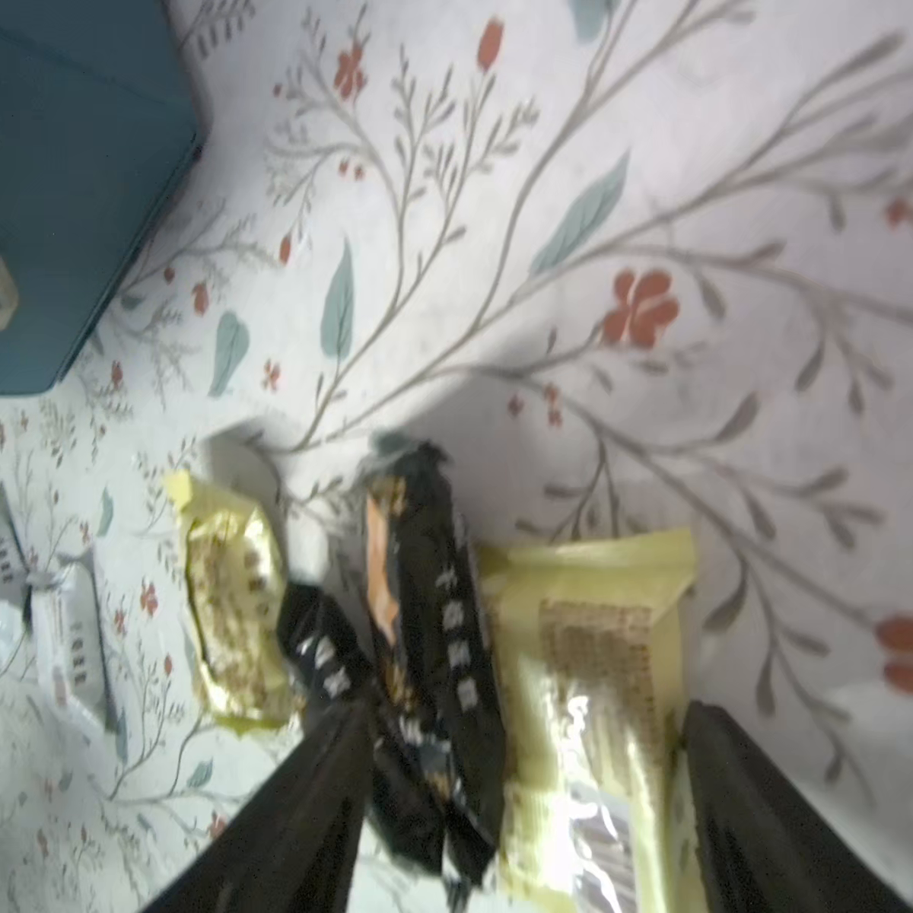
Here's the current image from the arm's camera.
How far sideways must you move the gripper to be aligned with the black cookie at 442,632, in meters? 0.016 to the left
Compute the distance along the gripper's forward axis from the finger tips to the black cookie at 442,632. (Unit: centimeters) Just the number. 1.0
